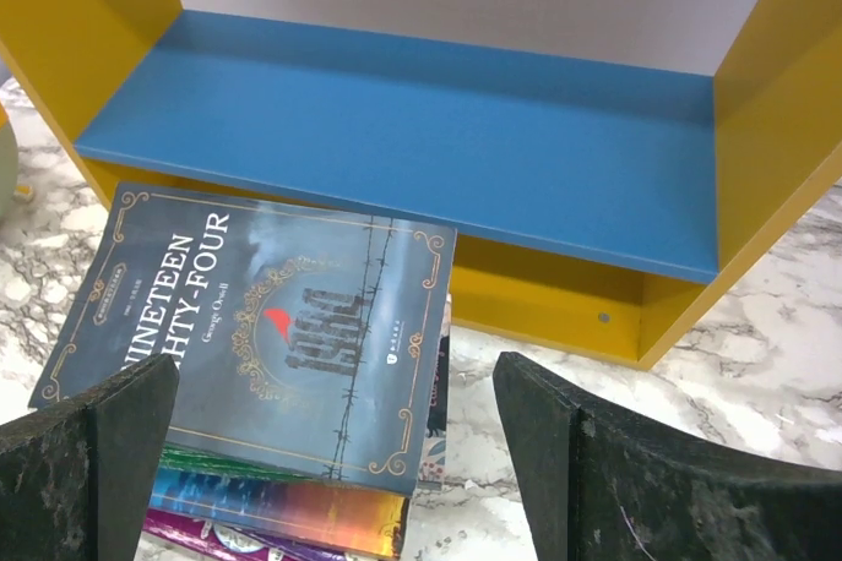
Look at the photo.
Does the dark blue book at 284,294 measure wider than 12 inches across?
(A) Yes
(B) No
B
How long is the dark blue book at 284,294 please?
(A) 2.1 inches
(B) 8.2 inches
(C) 5.2 inches
(D) 3.3 inches
B
